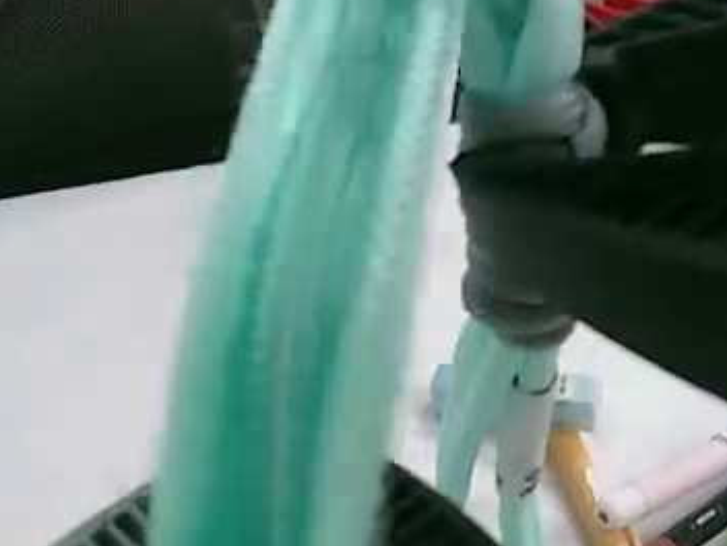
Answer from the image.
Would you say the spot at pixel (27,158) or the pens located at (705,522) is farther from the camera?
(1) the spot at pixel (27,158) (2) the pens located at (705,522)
1
